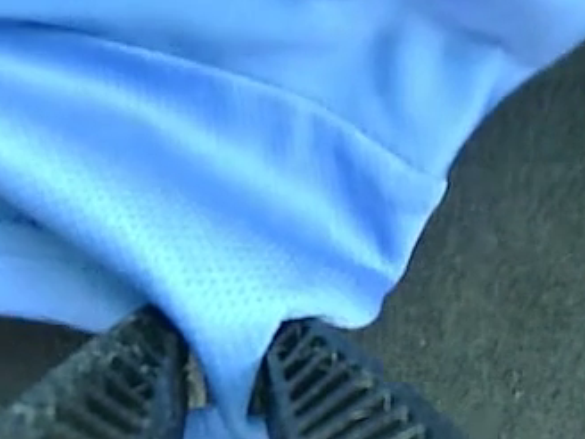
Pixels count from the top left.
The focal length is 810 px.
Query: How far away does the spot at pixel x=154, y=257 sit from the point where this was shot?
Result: 12.1 cm
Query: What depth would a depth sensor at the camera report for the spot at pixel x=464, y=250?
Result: 16.0 cm
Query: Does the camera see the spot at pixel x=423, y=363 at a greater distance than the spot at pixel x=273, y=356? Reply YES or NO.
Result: YES
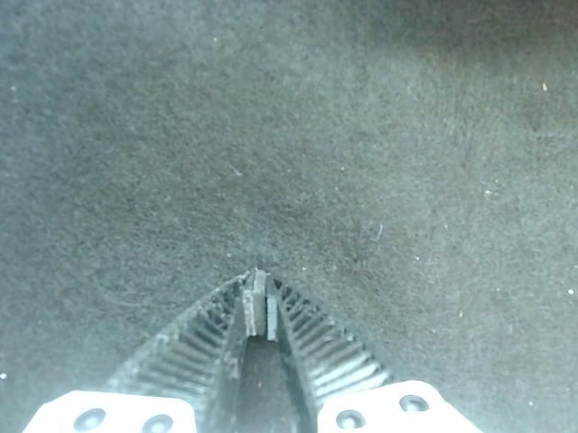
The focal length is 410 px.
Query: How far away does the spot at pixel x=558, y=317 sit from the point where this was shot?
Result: 14.1 cm
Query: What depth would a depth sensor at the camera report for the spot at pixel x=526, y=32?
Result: 13.4 cm
